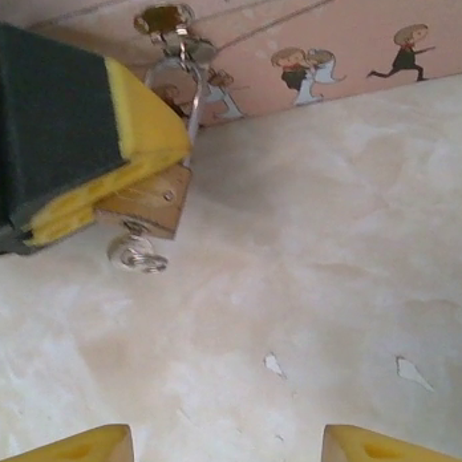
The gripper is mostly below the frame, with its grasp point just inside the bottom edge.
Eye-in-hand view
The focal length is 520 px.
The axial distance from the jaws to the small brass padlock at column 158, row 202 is 0.101 m.
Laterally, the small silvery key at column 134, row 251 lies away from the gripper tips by 0.032 m left.
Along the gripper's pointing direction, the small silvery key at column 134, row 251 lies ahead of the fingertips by 0.097 m.
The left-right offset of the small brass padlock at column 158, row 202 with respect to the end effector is 0.023 m left.
